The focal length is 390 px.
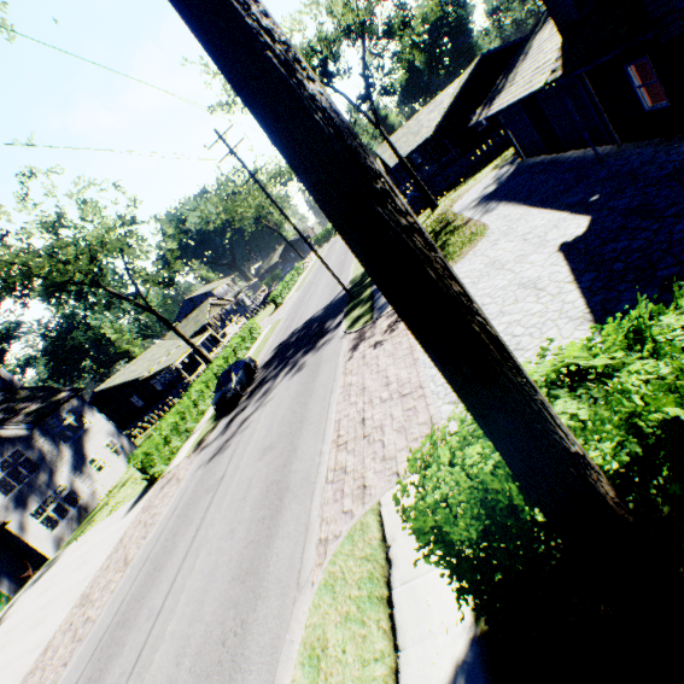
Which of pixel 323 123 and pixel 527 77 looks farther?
pixel 527 77

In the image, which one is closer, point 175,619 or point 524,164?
point 175,619

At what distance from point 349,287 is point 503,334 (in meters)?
18.8

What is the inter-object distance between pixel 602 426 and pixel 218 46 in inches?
160

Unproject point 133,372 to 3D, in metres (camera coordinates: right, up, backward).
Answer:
(-24.79, -3.53, -46.56)

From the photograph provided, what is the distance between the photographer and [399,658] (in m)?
5.04

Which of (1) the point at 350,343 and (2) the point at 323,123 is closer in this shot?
(2) the point at 323,123

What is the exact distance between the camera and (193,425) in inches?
982

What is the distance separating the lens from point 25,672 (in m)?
13.1

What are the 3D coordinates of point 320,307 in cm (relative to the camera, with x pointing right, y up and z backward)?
(-166, 274, -2985)

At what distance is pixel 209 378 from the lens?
28.9 meters

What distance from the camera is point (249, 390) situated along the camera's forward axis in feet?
78.0

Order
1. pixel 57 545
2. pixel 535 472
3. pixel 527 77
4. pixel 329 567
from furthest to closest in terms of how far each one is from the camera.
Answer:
pixel 57 545 > pixel 527 77 > pixel 329 567 > pixel 535 472

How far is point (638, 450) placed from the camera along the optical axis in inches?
120

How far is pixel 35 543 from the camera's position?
23.7m

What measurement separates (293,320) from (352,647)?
29.0 m

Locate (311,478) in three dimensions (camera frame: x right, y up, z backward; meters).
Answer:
(-0.78, -3.55, -10.23)

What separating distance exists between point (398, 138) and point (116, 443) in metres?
36.9

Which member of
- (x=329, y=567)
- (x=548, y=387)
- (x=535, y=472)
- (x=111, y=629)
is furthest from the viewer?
(x=111, y=629)

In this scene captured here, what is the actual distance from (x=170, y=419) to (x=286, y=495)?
16209mm

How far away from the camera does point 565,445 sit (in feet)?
9.34

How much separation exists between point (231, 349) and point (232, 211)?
48.0 metres

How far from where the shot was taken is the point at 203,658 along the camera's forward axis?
305 inches
